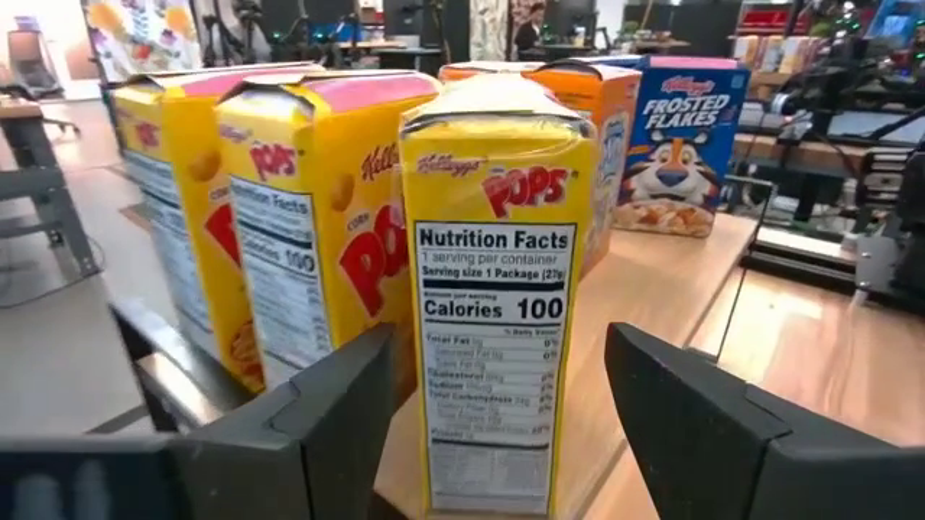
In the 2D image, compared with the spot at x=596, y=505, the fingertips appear higher.
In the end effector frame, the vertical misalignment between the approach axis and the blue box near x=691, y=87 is 6.0 cm up.
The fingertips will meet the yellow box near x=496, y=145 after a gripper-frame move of 0.4 cm left, 4.5 cm up and 0.6 cm forward.
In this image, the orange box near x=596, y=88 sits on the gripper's right.
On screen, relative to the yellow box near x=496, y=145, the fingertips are lower.
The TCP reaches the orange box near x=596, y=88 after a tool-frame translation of 5.4 cm right, 5.8 cm up and 14.9 cm forward.
